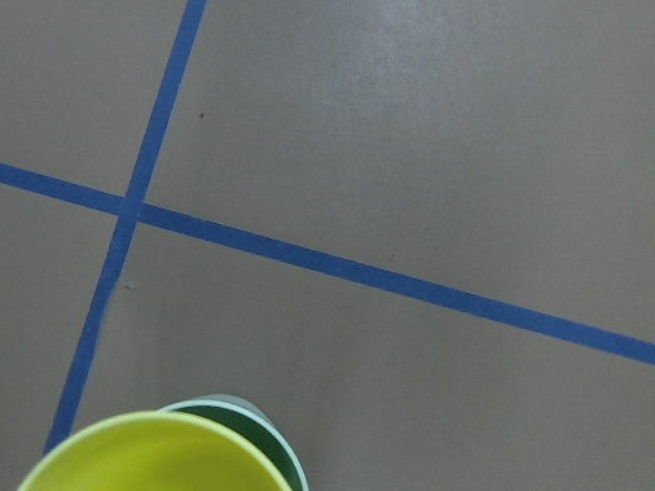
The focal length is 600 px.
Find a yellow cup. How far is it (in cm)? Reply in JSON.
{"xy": [148, 474], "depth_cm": 20.5}
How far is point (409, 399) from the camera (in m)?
0.294
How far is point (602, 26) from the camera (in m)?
0.314
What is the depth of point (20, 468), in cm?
29.2
